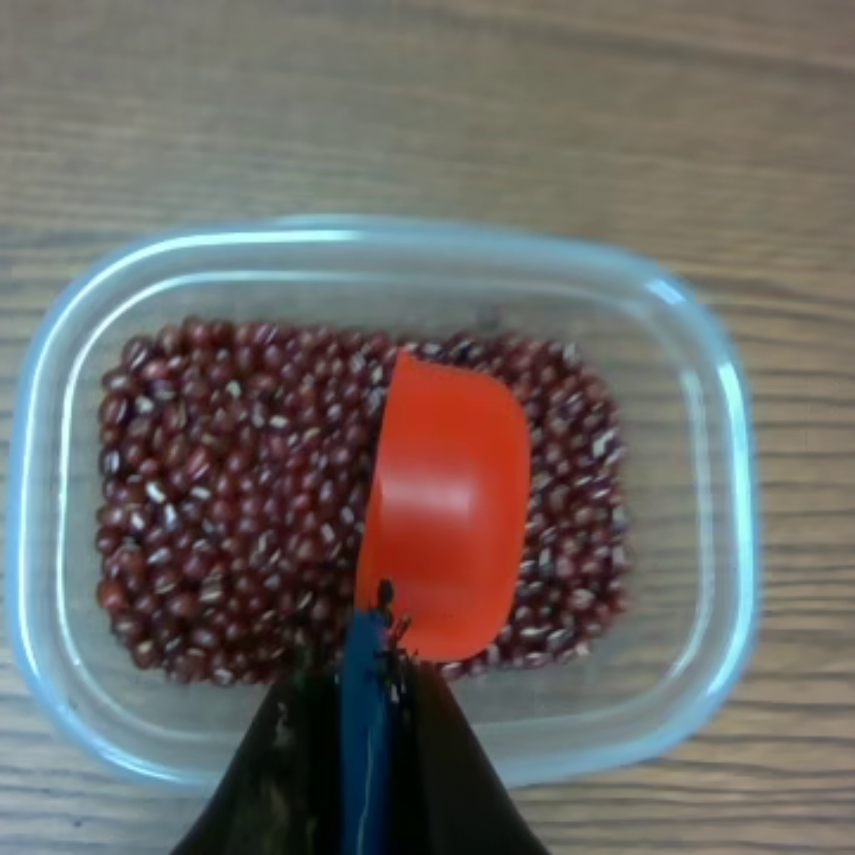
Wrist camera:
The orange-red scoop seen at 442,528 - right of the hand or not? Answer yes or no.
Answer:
Yes
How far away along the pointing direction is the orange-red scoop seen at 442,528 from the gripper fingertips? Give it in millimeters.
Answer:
51 millimeters
